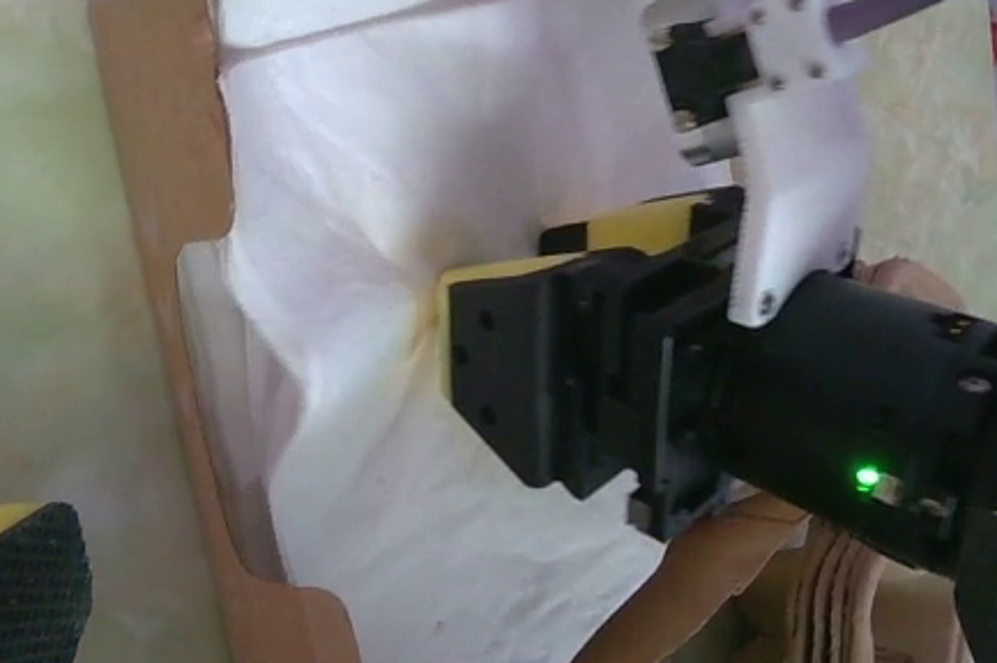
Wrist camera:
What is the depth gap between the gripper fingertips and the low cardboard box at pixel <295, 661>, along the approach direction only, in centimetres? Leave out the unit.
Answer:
5.9
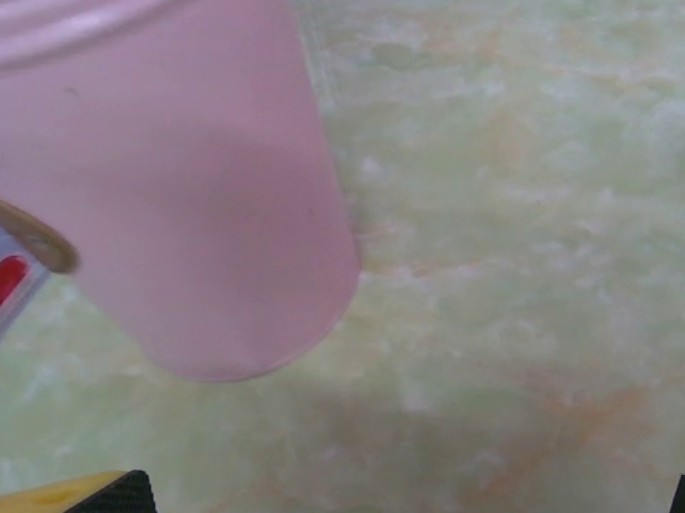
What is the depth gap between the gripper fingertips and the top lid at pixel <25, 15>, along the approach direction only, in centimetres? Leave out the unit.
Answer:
3.9
